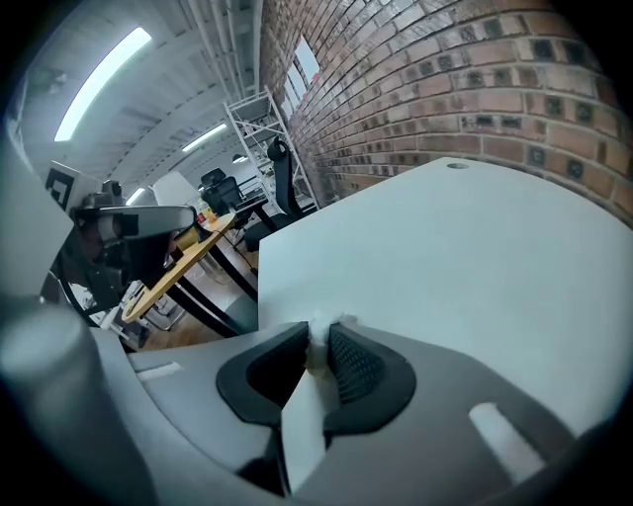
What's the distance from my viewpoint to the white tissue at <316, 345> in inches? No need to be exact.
Approximately 4 inches
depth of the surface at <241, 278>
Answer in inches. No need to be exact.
Approximately 43 inches
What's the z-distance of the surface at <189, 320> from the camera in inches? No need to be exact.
Approximately 56 inches
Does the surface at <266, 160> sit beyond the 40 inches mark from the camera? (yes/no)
Yes
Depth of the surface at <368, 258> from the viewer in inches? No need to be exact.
Approximately 6 inches
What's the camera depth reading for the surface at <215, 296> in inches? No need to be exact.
Approximately 62 inches
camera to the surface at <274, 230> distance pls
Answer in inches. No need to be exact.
Approximately 44 inches
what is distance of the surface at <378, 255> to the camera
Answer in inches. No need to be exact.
Approximately 6 inches
